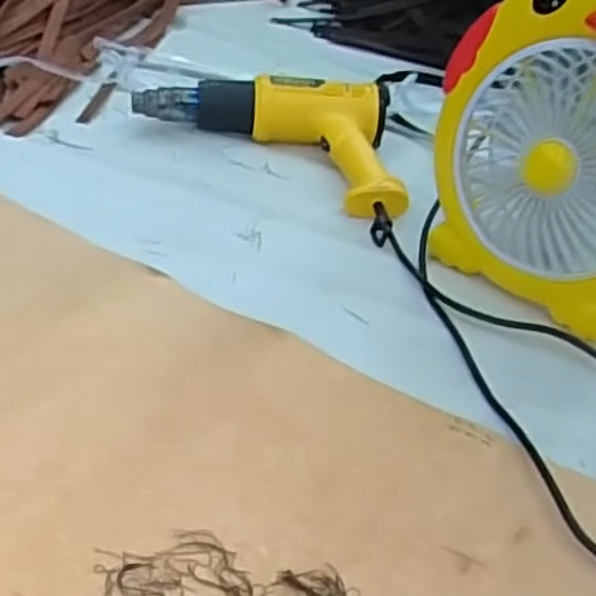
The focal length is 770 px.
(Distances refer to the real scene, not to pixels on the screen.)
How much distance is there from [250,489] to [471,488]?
14.8 centimetres

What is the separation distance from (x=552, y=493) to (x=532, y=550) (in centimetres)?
5.3

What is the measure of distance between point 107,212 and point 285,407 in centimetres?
30.3

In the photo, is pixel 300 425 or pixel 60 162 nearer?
pixel 300 425

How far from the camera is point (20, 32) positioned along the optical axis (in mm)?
969

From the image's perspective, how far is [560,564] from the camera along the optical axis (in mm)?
460

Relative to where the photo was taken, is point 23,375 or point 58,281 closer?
point 23,375

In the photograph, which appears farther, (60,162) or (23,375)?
(60,162)

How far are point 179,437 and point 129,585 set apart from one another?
12.4 cm

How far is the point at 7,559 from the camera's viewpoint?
1.414 feet

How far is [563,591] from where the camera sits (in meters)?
0.442

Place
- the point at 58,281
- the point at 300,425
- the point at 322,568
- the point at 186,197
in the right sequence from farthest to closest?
the point at 186,197 → the point at 58,281 → the point at 300,425 → the point at 322,568

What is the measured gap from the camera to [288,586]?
17.10 inches

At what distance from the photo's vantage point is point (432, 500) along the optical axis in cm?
50.0

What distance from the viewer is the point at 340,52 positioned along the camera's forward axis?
114.0 centimetres

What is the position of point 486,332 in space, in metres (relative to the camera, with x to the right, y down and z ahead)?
(0.154, 0.030, 0.638)

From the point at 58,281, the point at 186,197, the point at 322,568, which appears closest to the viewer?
the point at 322,568

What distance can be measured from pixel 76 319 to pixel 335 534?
0.268m

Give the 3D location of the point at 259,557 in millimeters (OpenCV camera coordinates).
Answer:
(-23, 156, 450)

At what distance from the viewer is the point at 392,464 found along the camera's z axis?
523 mm

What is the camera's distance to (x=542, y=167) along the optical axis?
0.616 m

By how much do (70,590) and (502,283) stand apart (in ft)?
1.508

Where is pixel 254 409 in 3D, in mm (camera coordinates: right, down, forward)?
(-32, 81, 554)
